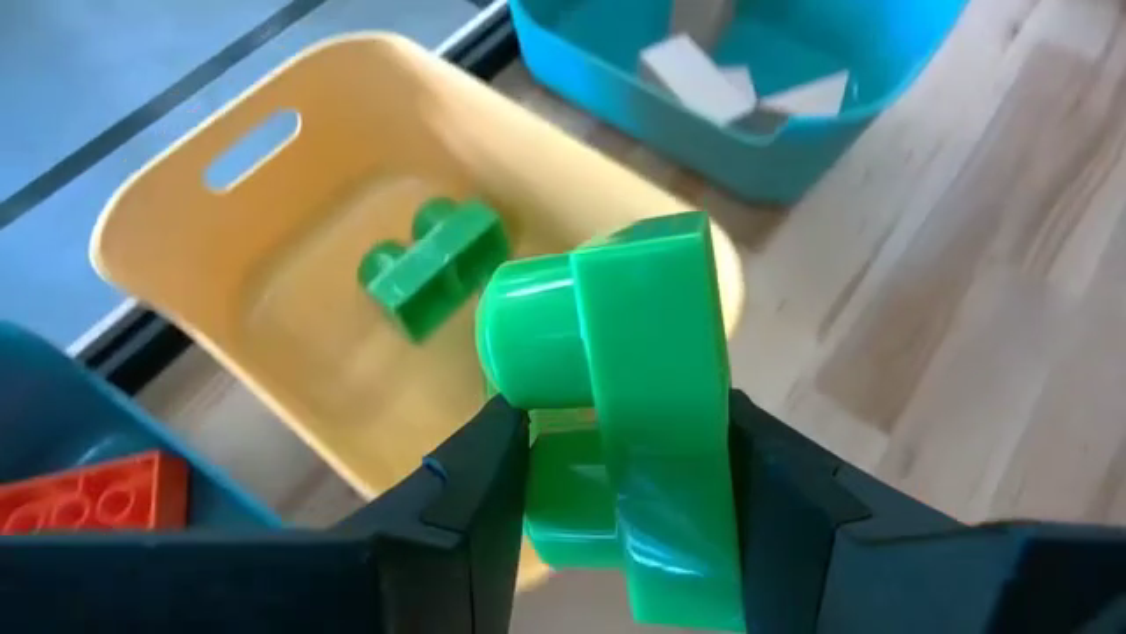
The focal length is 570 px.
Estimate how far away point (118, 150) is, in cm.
142.4
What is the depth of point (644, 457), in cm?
8.4
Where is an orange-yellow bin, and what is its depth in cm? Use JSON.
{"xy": [236, 256], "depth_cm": 25.5}
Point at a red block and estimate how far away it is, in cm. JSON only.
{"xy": [124, 493], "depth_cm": 21.4}
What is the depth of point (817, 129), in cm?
22.7
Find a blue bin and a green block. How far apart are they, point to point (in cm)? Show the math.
Blue bin: at (799, 41), depth ≈ 33.5 cm
Green block: at (419, 280), depth ≈ 23.8 cm
Gap in the image plane ≈ 24.9 cm
Depth gap = 33.5 - 23.8 = 9.7 cm
Total distance = √(gap in the image plane² + depth gap²) = √(24.9² + 9.7²) = 26.7 cm
